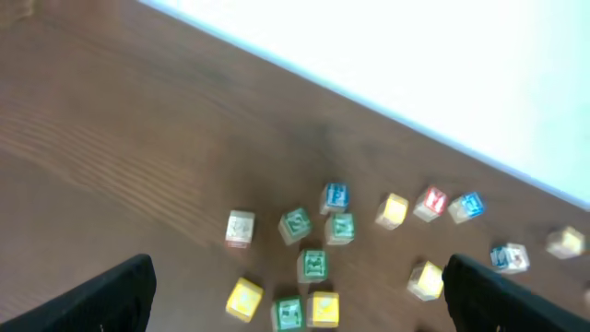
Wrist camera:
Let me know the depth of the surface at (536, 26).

~14.8 in.

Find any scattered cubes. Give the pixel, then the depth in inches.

(313, 264), 14.3 in

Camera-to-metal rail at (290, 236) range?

Not visible.

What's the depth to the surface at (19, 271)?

~12.4 in.

